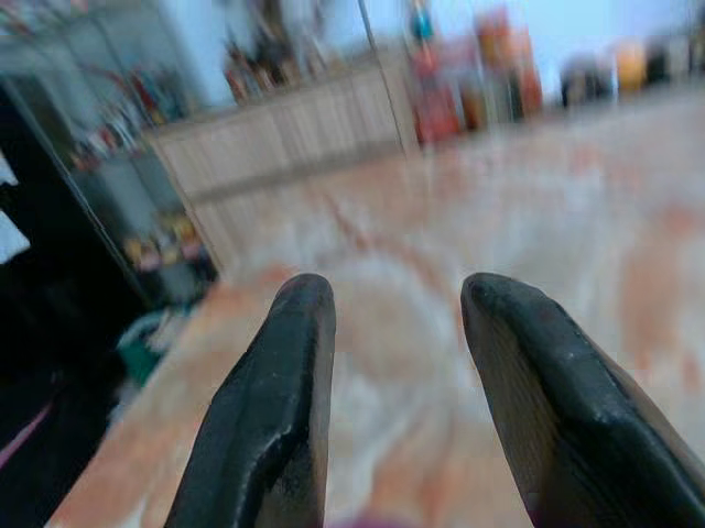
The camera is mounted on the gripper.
Report the depth value at point (633, 359). Use cm. Just the number.
28.4

For point (248, 48) and point (561, 354), how much farther from the camera is the first? Use cm. Just the number.
97.0

Quick one: depth of point (202, 205)? Use cm. Just the number.
109.2

Which is nearer to us in this shot, point (436, 449) or point (491, 249)?
point (436, 449)

I need the actual distance from point (633, 359) to point (202, 205), not the on-screen one. Use cm. Just the number.
99.6

How far apart are point (436, 449) and point (561, 354) in real space, point to point? Use cm. Just the number.
23.1

